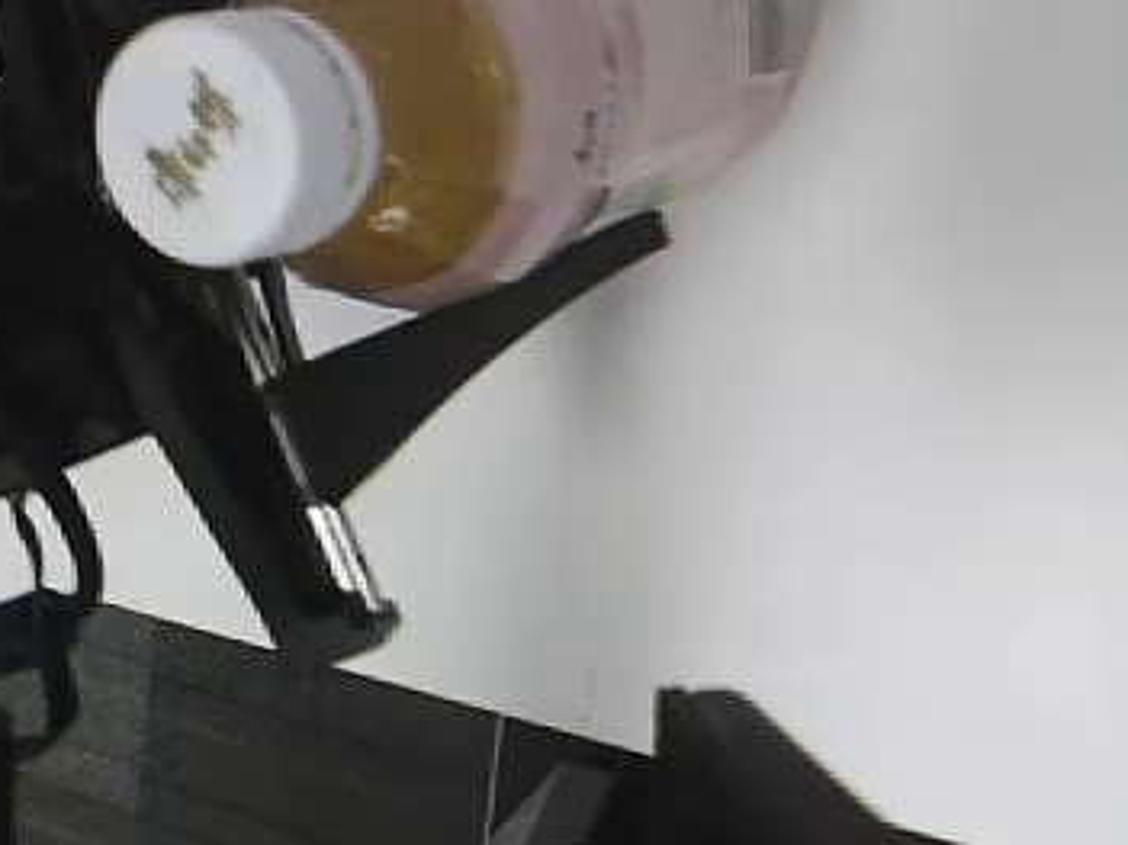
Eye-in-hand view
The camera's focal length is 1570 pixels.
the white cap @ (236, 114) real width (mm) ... 34
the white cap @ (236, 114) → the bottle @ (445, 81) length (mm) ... 36
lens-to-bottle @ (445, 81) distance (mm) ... 205
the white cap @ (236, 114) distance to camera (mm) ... 181
